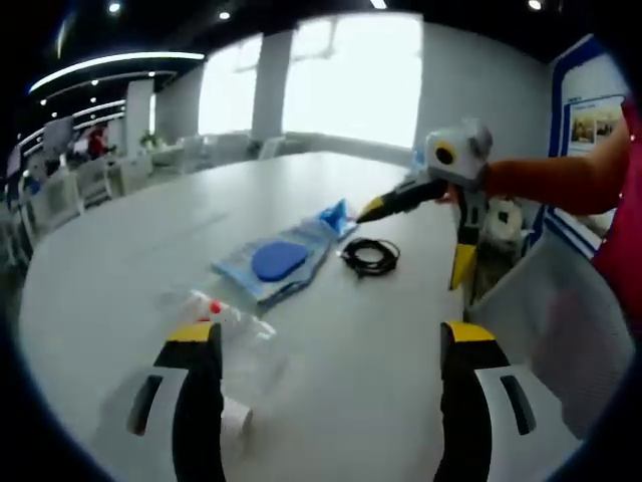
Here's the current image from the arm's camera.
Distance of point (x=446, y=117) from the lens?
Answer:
1.753 metres
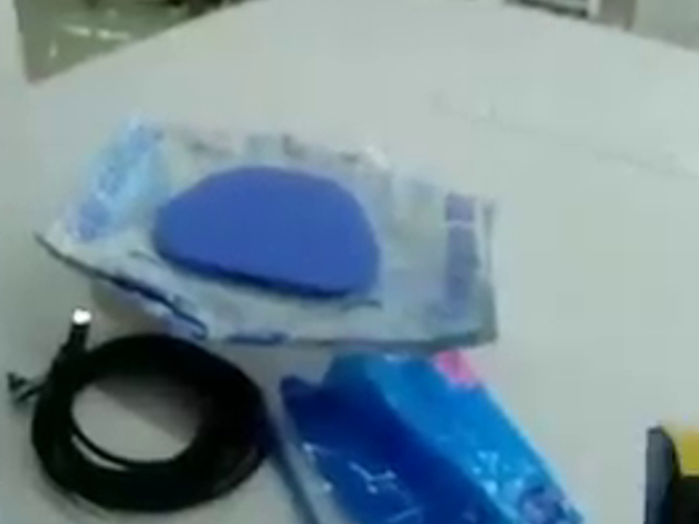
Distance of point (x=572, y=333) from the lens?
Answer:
0.319 metres
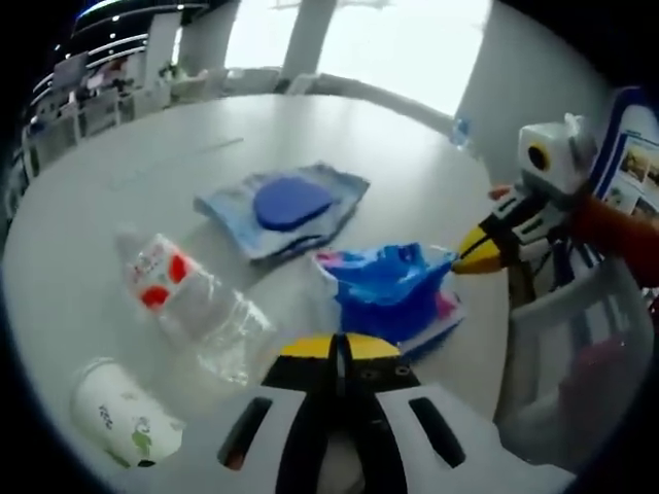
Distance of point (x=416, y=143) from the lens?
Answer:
0.767 metres
